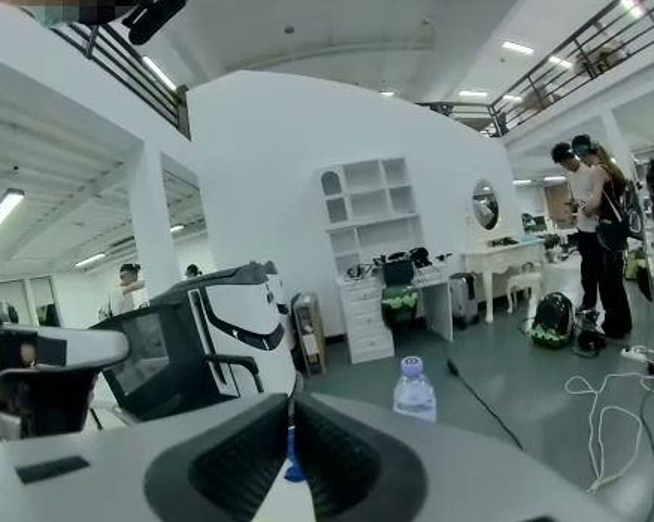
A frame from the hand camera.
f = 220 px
Question: Let me know the depth of point (230, 339). Answer in m.
Answer: 1.03m

Question: Quick one: depth of point (351, 249)? Answer in m.
Answer: 2.24m

Question: When you look at this picture and think about how far things are from the camera, which would you say is nearer, point (357, 217) or point (148, 212)?
Answer: Point (148, 212)

Question: Assess if point (120, 102) is at a larger distance from the camera than point (427, 181). Yes or no?
Answer: No

